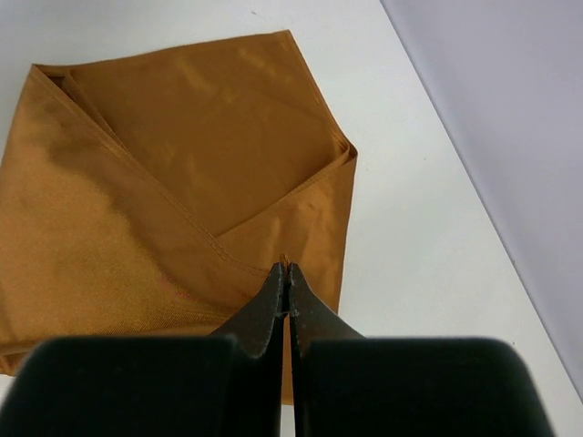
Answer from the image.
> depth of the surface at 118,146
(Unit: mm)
About 250 millimeters from the camera.
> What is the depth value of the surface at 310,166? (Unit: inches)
13.4 inches, roughly.
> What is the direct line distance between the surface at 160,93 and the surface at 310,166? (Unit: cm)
Around 14.4 centimeters, point to point.
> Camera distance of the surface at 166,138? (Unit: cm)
Close to 27.3 centimeters.
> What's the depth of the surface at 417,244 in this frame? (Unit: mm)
I'd estimate 400 millimeters.
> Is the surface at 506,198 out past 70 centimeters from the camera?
Nope
